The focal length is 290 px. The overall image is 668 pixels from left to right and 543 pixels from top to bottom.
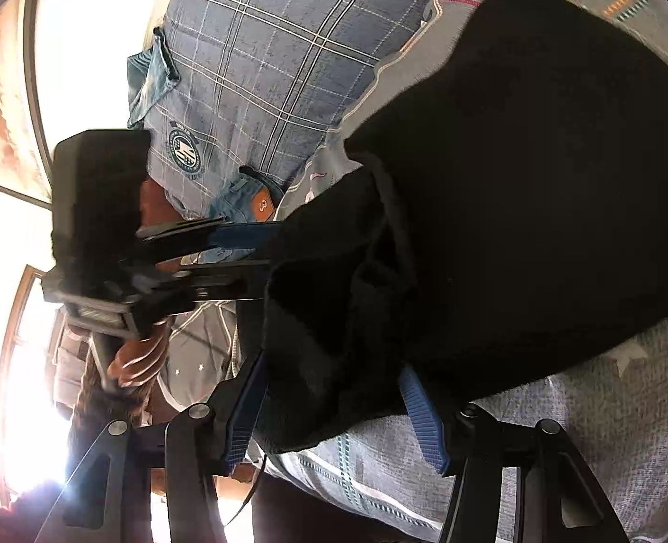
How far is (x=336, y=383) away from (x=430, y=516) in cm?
9.1

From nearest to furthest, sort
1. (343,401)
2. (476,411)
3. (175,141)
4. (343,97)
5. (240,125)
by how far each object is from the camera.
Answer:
(476,411), (343,401), (343,97), (240,125), (175,141)

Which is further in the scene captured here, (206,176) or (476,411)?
(206,176)

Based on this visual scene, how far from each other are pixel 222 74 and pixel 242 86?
0.174 ft

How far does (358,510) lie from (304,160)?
549mm

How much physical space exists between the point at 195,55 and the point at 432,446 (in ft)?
2.16

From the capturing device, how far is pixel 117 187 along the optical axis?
0.449ft

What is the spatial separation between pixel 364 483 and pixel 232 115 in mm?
611

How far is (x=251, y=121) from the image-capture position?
0.50 metres

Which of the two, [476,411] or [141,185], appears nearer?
[476,411]

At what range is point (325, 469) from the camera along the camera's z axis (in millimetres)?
186

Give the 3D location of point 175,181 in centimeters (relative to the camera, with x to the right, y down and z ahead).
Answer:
(-45.0, -26.1, 71.8)

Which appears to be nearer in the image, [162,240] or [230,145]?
[162,240]

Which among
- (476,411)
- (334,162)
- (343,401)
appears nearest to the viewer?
(476,411)

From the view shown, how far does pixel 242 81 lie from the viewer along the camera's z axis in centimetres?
43.5

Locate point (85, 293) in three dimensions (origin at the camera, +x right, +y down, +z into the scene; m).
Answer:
(-0.121, 0.010, 0.103)

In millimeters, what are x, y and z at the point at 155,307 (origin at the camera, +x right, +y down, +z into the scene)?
(-77, 15, 110)

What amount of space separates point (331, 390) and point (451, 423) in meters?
0.05

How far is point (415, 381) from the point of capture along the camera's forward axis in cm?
9.5

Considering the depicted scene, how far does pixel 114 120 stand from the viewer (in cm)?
73.8

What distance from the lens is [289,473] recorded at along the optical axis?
0.801 ft

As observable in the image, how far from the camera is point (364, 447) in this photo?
0.15m

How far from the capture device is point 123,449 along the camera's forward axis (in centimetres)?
5.2
